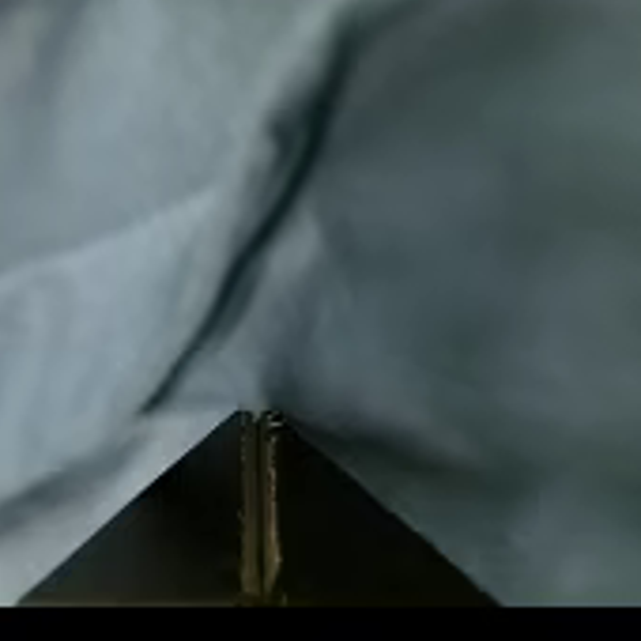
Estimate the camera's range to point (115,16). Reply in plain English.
Point (115,16) appears at a camera distance of 0.179 m.
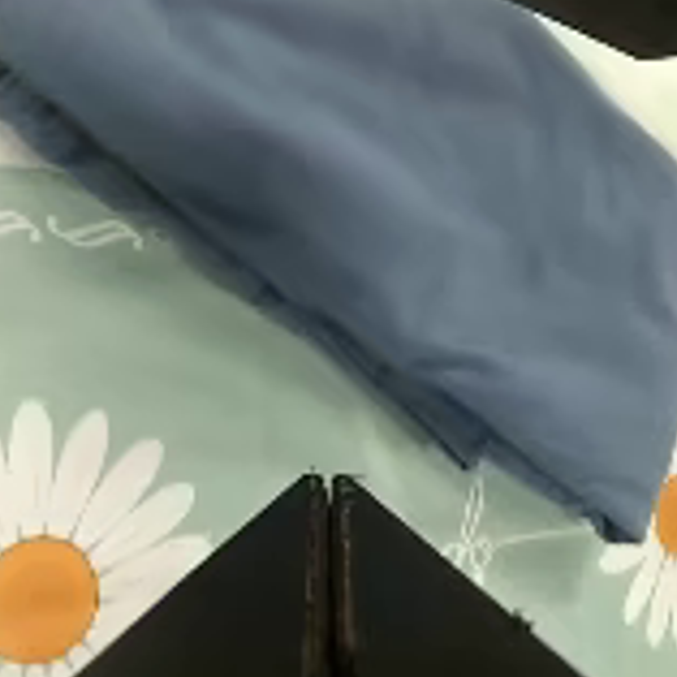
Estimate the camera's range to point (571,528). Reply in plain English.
Point (571,528) appears at a camera distance of 0.449 m.
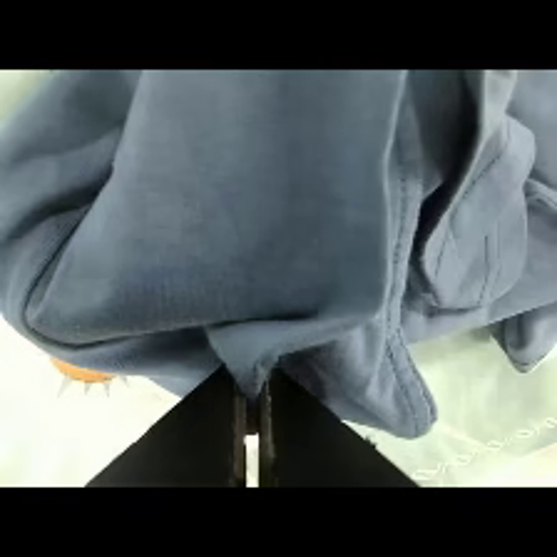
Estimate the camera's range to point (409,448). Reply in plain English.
Point (409,448) appears at a camera distance of 0.331 m.
